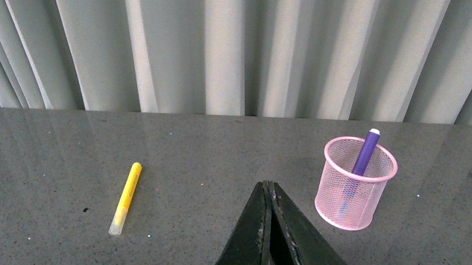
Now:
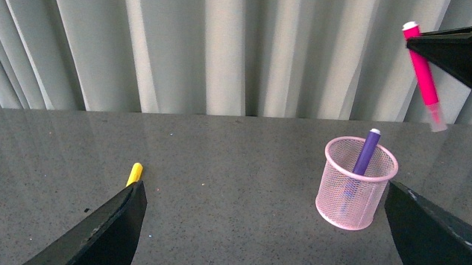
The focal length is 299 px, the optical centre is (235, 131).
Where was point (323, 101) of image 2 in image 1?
[323, 101]
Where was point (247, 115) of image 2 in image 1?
[246, 114]
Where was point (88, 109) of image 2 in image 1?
[87, 109]
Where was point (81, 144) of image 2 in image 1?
[80, 144]
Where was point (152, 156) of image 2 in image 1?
[151, 156]
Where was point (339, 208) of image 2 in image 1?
[338, 209]
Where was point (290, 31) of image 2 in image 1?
[290, 31]
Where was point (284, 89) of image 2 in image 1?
[283, 89]
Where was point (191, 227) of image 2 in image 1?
[190, 227]
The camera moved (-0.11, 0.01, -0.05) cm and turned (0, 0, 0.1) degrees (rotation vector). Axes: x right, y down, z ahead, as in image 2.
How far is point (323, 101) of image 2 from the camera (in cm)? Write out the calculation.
Same point in image 1: (323, 101)
Lens distortion: small
Without the rotation = (323, 101) rotated by (0, 0, -0.1) degrees = (323, 101)
Shift in x = 323 - 323 = 0 px, too small to triangulate
Depth by eye ≈ 66.8 cm
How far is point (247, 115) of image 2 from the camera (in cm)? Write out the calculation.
Same point in image 1: (246, 114)
Lens distortion: small
Without the rotation = (246, 114) rotated by (0, 0, -0.1) degrees = (246, 114)
Shift in x = 246 - 247 = -1 px, too small to triangulate
Depth by eye ≈ 70.4 cm
